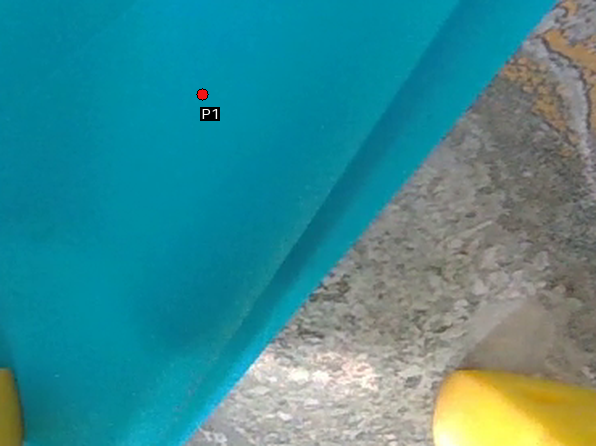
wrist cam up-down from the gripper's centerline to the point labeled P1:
up: 0.046 meters
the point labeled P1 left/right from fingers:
left: 0.005 meters
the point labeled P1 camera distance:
0.078 meters
